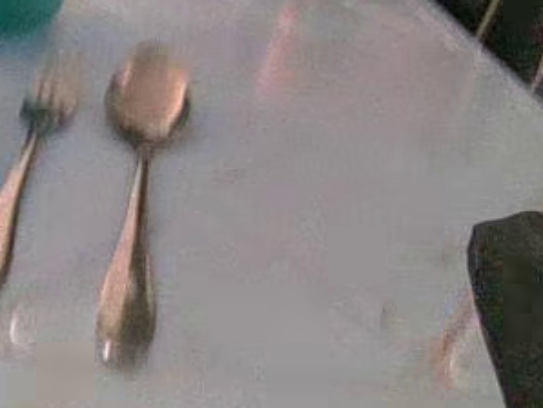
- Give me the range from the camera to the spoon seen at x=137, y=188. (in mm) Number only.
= 294
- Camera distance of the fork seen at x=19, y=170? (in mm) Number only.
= 282
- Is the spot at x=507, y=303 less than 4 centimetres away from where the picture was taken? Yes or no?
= no
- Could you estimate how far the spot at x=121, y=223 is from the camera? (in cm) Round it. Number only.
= 27
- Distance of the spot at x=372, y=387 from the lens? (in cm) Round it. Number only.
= 24
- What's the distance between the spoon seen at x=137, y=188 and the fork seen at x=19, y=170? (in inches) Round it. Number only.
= 2
